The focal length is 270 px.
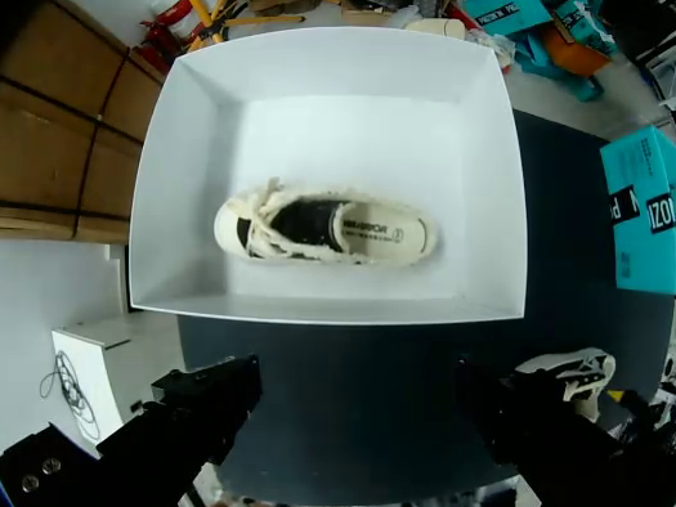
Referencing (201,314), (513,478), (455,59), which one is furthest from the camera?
(513,478)

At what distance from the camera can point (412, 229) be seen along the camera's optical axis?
1.006ft

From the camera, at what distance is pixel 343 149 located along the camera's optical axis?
1.144 ft

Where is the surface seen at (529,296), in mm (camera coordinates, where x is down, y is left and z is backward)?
(61, -281, -325)

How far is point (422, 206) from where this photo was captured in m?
0.339

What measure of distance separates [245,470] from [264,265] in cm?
36.2

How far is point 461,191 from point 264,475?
1.813 ft

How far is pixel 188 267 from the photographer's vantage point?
330 mm

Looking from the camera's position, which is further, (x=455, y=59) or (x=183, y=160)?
(x=183, y=160)

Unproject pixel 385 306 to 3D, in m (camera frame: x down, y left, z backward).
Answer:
(0.056, -0.049, -0.276)

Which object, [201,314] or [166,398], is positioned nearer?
[166,398]

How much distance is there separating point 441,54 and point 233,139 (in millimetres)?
303

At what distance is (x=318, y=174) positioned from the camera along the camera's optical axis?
0.349 metres

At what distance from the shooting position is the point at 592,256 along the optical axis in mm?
318

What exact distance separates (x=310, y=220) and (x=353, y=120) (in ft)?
0.587

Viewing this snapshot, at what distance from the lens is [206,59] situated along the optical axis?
243 mm

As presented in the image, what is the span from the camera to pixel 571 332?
316 millimetres

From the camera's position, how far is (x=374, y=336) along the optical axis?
33.7 cm

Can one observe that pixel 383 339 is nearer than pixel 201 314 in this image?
No

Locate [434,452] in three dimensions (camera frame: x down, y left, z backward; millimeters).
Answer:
(312, -146, -323)

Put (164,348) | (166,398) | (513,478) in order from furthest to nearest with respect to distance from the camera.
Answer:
(164,348)
(513,478)
(166,398)

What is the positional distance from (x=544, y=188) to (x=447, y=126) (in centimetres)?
18.4

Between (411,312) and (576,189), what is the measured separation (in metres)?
0.389
